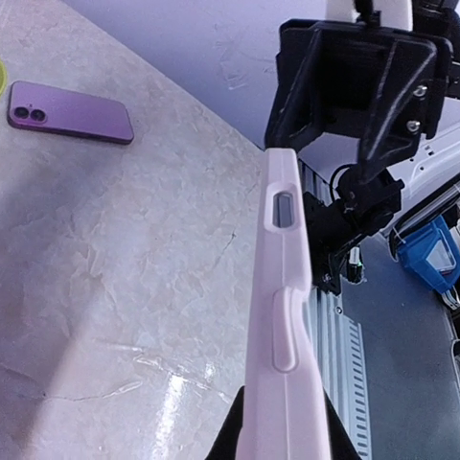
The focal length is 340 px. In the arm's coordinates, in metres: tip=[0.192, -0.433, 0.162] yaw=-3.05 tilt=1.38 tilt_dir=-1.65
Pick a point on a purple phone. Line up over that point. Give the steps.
Purple phone: pixel (39, 107)
Spot straight below the gripper: (123, 449)
Gap right in the image: about -0.193 m
Gap up in the image: about 0.246 m
Image right, in the arm's axes = (cos(yaw), sin(yaw)) = (cos(-3.05), sin(-3.05)) = (-0.996, -0.091)
Image up, in the arm's axes = (-sin(yaw), cos(yaw)) = (0.091, -0.996)
Move = gap right * image right + gap up * image up = -0.193 * (-0.996, -0.091) + 0.246 * (0.091, -0.996) = (0.215, -0.227) m
New position = tip + move = (0.192, -0.433) + (0.215, -0.227) = (0.407, -0.660) m
Distance to move = sqrt(0.215^2 + (-0.227)^2) = 0.313 m
Lined up to begin with (within 0.02 m)? 0.313 >= 0.02, so no
